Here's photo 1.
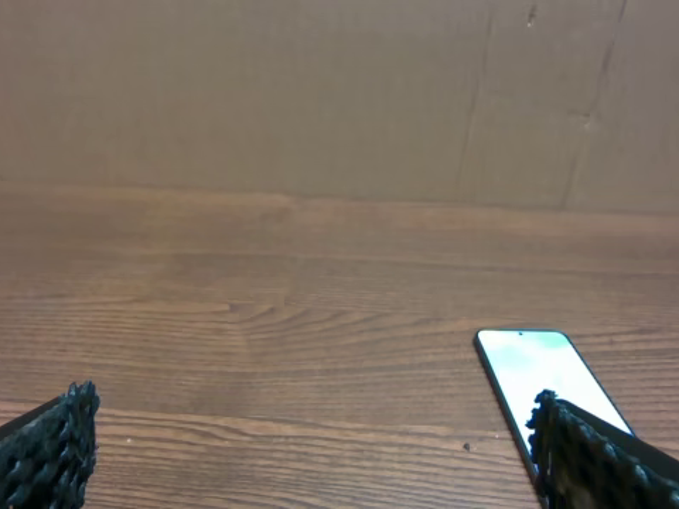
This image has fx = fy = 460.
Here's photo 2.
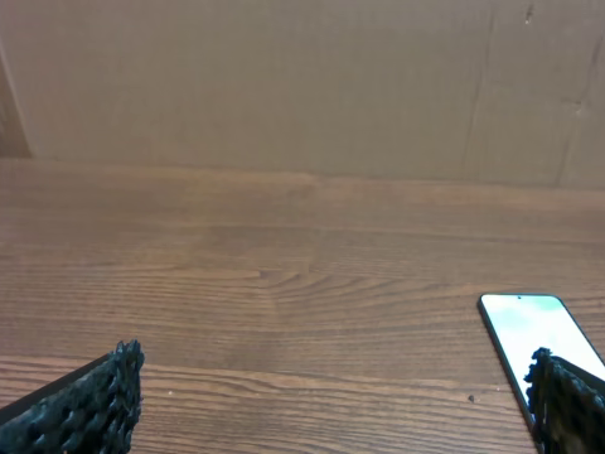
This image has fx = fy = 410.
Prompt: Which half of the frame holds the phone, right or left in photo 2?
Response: right

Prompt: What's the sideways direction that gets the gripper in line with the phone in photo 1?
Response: right

